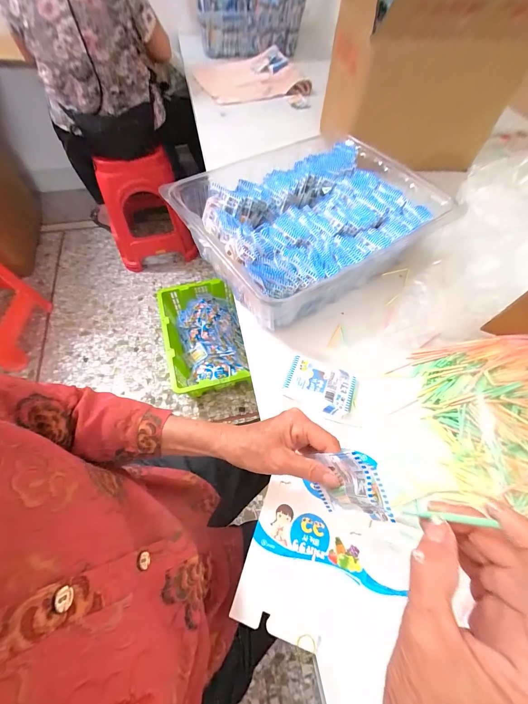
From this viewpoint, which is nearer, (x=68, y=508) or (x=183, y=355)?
(x=68, y=508)

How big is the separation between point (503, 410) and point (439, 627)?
1.307 feet

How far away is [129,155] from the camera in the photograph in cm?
104.8

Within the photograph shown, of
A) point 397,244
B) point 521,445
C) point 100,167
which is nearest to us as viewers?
point 521,445

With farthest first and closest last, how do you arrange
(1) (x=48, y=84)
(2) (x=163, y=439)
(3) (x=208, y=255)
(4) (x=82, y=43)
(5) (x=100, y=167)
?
1. (5) (x=100, y=167)
2. (1) (x=48, y=84)
3. (4) (x=82, y=43)
4. (3) (x=208, y=255)
5. (2) (x=163, y=439)

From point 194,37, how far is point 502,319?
129.2cm

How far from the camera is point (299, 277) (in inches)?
17.92

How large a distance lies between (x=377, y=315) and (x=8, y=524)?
564 millimetres

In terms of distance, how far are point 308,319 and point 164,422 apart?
12.72 inches

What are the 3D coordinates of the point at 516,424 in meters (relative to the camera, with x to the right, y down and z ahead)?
(0.360, 0.104, 0.414)

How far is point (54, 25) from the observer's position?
67.4 centimetres

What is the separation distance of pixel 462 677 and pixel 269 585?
0.266 meters

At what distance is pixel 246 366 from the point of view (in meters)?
1.123

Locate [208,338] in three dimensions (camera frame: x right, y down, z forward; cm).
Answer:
(-22.2, -5.3, 115.2)

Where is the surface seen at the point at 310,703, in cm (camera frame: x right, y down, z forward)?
(11.9, 90.0, 74.5)

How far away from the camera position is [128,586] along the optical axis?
0.242m

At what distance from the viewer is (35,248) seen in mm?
1344

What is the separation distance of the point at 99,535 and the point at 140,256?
1.333m

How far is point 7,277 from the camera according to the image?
1.103 meters

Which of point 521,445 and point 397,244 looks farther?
point 397,244

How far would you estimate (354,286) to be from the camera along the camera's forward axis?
57.2cm

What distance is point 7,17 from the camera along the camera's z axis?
727 mm

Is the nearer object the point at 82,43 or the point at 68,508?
the point at 68,508
